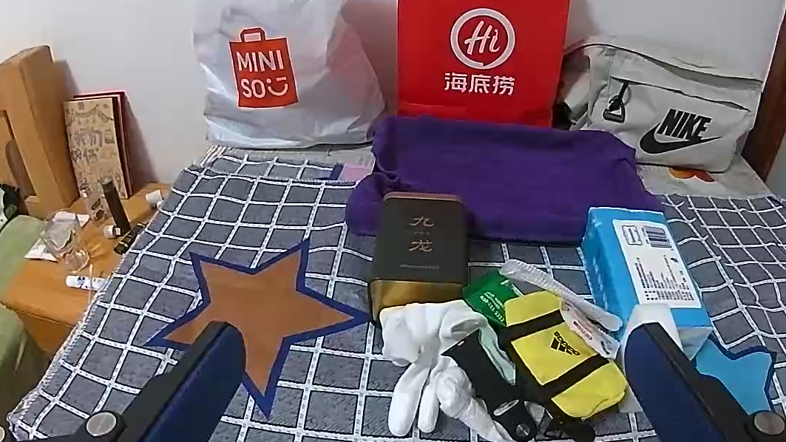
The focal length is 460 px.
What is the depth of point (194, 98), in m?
0.74
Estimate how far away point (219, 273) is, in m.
0.41
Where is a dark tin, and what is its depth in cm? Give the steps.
Pixel: (420, 253)
Edge pixels: (373, 258), (468, 261)
Size in pixels = √((468 − 373)² + (261 − 258)²) = 95 px
True size ≈ 7.8 cm
Depth = focal length × true size ÷ size in pixels = 460 × 7.8 ÷ 95 = 37.8 cm
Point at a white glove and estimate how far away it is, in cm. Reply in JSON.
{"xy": [433, 367], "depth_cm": 31.3}
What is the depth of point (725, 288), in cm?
42.4
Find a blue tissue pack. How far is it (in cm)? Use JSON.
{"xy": [644, 267], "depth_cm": 37.9}
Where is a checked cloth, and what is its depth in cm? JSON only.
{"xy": [311, 430], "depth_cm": 29.4}
